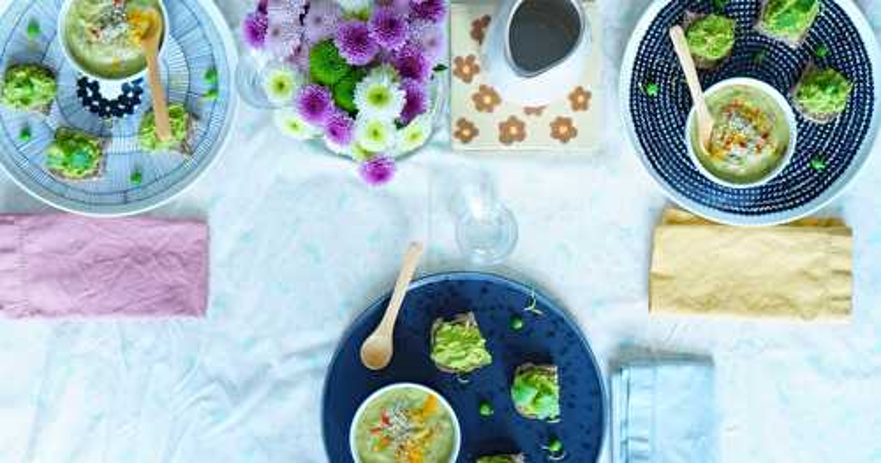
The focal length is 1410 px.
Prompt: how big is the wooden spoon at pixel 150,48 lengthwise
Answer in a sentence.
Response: The maximum extent of the wooden spoon at pixel 150,48 is roughly 0.13 m.

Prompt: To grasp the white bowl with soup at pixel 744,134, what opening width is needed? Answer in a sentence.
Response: Width-wise, the white bowl with soup at pixel 744,134 comes in at 0.11 m.

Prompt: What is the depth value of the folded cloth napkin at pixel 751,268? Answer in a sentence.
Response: In this image, the depth of the folded cloth napkin at pixel 751,268 is roughly 1.38 m.

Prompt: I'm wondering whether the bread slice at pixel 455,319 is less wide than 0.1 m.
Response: yes

